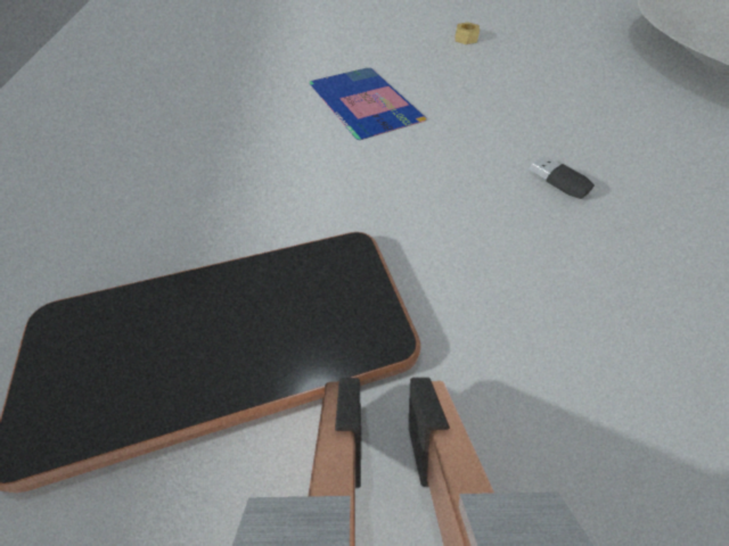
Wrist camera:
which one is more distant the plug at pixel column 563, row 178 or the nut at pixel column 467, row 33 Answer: My answer is the nut.
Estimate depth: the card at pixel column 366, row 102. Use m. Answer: Depth: 0.253m.
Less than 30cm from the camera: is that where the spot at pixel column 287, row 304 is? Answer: yes
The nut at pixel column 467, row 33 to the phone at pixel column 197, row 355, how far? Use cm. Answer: Roughly 33.1cm.
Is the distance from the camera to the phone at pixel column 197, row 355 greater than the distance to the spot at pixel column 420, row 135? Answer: no
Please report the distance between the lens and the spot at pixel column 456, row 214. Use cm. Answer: The camera is 18.9cm from the spot at pixel column 456, row 214.
